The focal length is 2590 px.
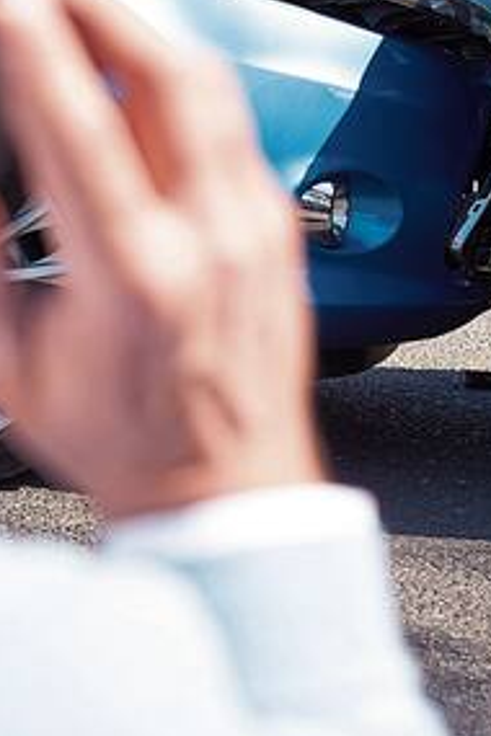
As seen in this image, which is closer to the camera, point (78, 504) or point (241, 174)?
point (241, 174)

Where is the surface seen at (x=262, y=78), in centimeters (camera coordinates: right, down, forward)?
(3, -53, 473)

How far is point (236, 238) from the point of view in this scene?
0.77m

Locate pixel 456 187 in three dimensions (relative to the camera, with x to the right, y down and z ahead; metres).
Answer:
(0.40, -0.34, 4.90)

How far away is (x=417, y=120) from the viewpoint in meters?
4.86

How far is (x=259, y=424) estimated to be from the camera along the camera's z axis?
77 centimetres

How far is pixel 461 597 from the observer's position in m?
4.20

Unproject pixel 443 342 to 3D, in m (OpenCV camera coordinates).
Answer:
(0.51, -0.07, 6.69)

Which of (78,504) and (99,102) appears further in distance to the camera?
(78,504)

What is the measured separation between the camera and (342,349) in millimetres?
5244

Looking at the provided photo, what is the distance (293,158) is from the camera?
4.73 metres

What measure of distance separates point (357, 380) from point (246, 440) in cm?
544

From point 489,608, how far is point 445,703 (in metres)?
0.51

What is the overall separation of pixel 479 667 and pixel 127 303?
316cm

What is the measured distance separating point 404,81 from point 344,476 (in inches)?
32.2

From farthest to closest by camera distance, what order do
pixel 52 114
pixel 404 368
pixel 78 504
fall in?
pixel 404 368 → pixel 78 504 → pixel 52 114

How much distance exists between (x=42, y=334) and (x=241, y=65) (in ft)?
13.0

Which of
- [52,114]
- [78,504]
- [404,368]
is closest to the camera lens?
[52,114]

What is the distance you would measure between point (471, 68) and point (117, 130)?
4289mm

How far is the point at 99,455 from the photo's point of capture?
0.76 m

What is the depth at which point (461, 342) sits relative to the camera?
6.68 metres

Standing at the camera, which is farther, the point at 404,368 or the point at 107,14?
the point at 404,368

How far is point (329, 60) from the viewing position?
4781 millimetres
